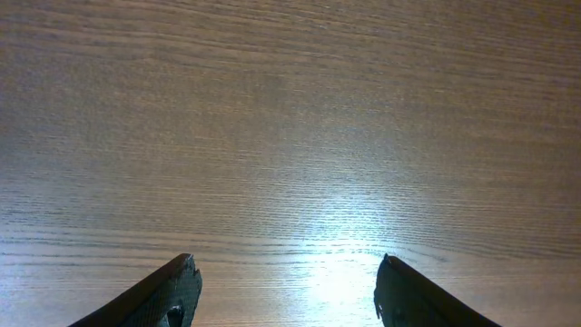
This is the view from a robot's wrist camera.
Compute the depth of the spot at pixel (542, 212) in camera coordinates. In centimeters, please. The depth is 30.5 centimeters.
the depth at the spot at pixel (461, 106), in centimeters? It's 25.0 centimeters away.
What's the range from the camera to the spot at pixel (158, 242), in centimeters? 24.7 centimeters from the camera.
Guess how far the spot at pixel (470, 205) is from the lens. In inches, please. Somewhere near 11.3 inches.
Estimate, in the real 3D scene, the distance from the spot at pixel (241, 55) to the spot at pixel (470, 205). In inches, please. Best guess: 10.0 inches.
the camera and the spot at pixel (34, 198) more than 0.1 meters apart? yes
